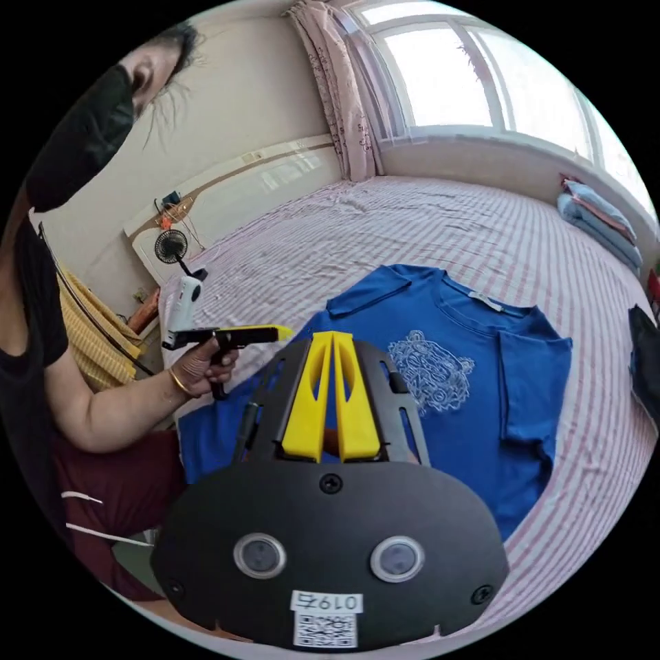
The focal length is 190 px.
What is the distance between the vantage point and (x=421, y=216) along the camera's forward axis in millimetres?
705

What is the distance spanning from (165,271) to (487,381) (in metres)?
1.86

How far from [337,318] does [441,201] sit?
3.146 ft

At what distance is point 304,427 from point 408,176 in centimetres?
221.6

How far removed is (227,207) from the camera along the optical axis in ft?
4.00

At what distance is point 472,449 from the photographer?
190mm

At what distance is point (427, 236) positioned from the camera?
1.920ft

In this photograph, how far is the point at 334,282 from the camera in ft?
1.80

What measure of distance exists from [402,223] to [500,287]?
1.667 ft

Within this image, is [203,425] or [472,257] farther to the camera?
[472,257]

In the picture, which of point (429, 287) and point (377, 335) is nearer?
point (377, 335)

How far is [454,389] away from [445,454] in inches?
3.86

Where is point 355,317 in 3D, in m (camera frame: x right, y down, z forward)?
(0.052, -0.037, 0.410)

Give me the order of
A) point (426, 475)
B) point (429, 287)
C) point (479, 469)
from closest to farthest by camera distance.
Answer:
1. point (426, 475)
2. point (479, 469)
3. point (429, 287)

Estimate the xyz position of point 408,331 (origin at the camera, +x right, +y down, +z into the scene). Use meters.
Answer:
(0.145, -0.005, 0.346)

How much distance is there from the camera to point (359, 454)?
5.8 cm

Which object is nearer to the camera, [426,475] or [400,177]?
[426,475]

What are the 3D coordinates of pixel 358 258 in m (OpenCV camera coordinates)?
(0.091, -0.252, 0.606)

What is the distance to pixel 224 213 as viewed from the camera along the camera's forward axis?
122.4 centimetres

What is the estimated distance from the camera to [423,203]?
31.77 inches

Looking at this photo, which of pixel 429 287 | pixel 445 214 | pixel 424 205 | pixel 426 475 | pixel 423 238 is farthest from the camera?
pixel 424 205

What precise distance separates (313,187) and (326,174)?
0.734ft

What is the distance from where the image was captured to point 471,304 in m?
0.34
